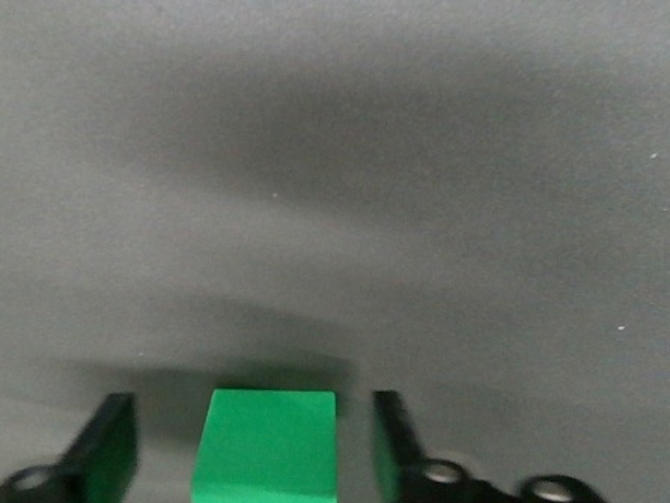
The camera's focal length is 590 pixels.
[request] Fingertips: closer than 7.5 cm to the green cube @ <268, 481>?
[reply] Yep.
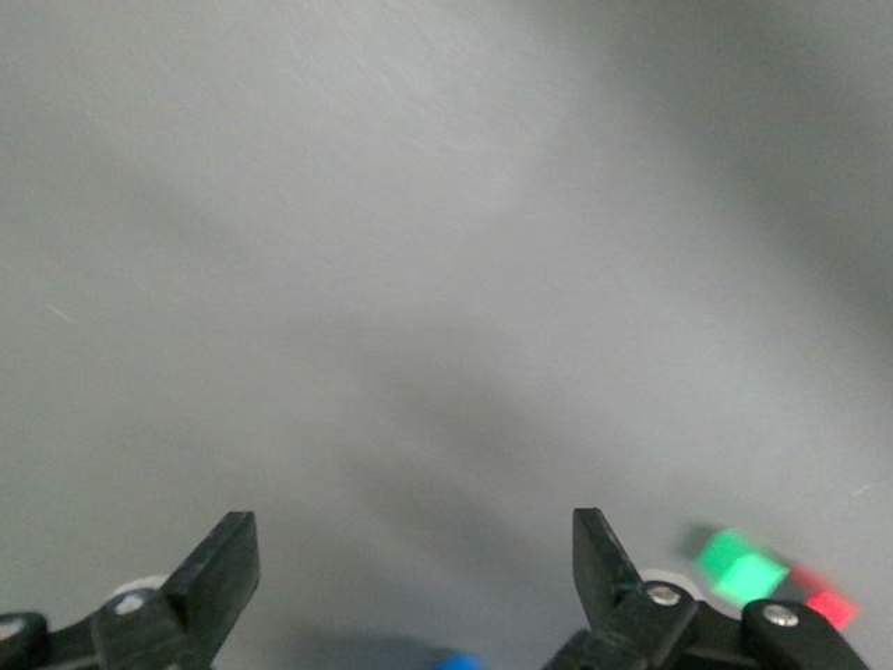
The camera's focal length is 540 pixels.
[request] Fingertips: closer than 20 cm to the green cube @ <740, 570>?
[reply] Nope.
